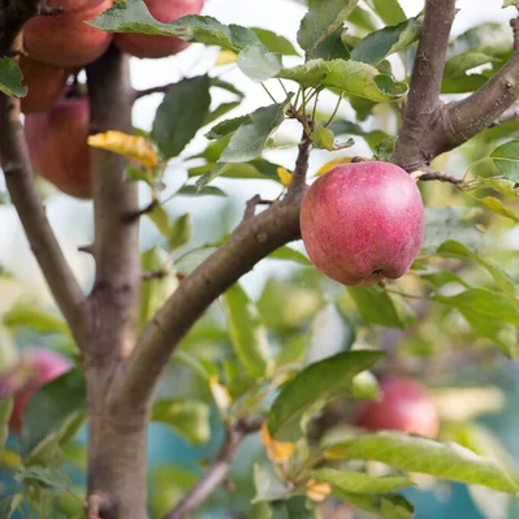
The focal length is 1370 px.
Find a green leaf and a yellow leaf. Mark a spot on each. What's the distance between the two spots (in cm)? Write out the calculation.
Green leaf: pixel (427, 458), depth ≈ 88.8 cm
Yellow leaf: pixel (125, 146), depth ≈ 86.7 cm
Gap in the image plane ≈ 27.8 cm
Depth gap = 88.8 - 86.7 = 2.1 cm
Distance = sqrt(gap in the image plane^2 + depth gap^2) = sqrt(27.8^2 + 2.1^2) = 27.9 cm
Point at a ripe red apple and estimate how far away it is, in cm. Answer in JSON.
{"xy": [363, 223], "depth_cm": 73.4}
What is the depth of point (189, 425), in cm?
109.4
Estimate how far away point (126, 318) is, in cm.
92.3
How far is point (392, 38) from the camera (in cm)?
76.2
